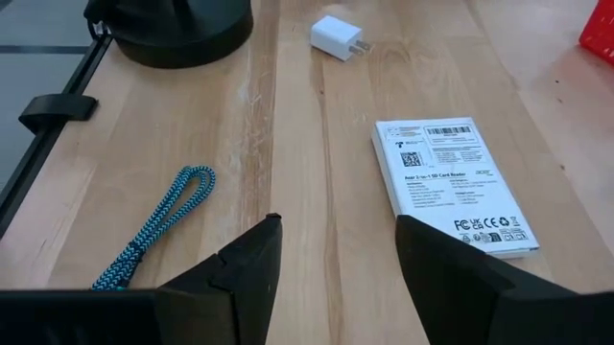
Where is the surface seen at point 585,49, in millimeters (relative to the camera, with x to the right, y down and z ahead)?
(308, -137, 342)

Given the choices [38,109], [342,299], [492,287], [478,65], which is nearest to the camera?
[492,287]

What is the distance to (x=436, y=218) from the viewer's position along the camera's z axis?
206 millimetres

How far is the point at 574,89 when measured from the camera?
1.006 feet

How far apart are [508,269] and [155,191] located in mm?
235

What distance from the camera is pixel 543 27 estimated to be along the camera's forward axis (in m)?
0.37

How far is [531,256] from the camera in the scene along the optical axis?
0.692 ft

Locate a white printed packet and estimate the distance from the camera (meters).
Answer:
[451, 187], 0.220 meters

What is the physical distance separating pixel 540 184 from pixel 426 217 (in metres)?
0.11

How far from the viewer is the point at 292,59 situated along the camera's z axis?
32.9cm

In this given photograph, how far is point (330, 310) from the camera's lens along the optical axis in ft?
0.63

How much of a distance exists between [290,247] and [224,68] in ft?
0.67

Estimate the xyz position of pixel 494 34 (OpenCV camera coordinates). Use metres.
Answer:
(0.216, -0.161, 0.358)

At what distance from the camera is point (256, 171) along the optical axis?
24.9cm

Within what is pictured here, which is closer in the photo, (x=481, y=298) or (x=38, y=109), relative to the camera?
(x=481, y=298)

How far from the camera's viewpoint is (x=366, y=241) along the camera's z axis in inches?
8.52

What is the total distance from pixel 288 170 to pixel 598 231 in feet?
0.76

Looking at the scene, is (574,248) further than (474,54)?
No
